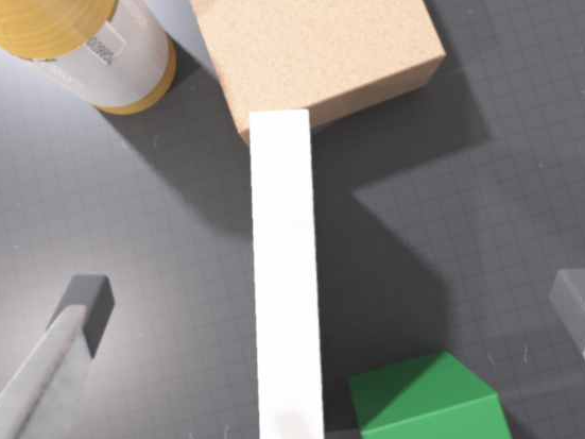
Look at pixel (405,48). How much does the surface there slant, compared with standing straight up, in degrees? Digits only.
90
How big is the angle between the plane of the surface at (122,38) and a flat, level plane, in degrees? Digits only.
90
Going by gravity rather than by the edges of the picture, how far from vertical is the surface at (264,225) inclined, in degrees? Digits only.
90
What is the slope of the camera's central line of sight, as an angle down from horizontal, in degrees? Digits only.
86
